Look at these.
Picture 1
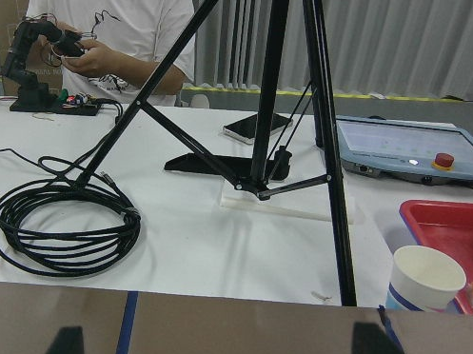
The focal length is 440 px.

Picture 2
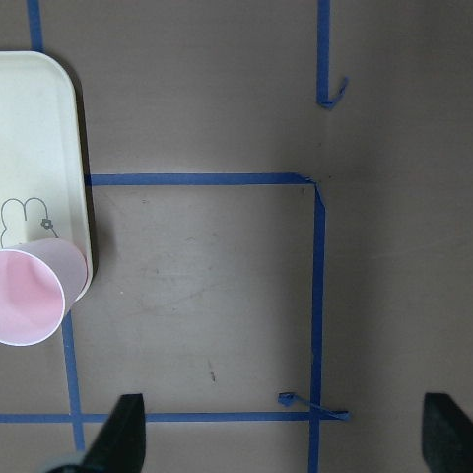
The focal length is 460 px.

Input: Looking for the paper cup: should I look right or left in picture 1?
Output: right
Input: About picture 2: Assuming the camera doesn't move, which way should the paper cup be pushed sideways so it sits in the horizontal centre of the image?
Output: right
